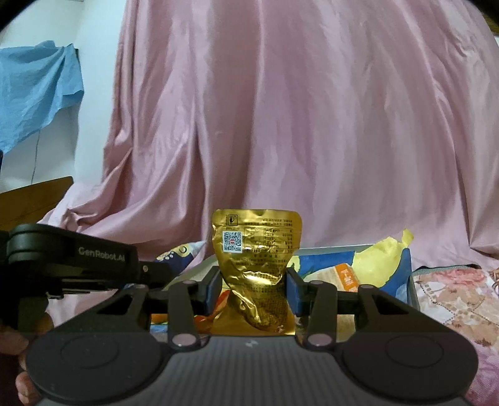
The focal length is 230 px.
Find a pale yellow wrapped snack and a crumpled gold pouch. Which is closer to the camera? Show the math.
Pale yellow wrapped snack: pixel (374, 265), depth ≈ 30.1 cm
Crumpled gold pouch: pixel (257, 269), depth ≈ 12.8 cm
Depths: 12.8 < 30.1
Closer to the camera: crumpled gold pouch
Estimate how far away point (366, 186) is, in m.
0.407
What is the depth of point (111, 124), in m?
0.487
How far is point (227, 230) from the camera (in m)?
0.134
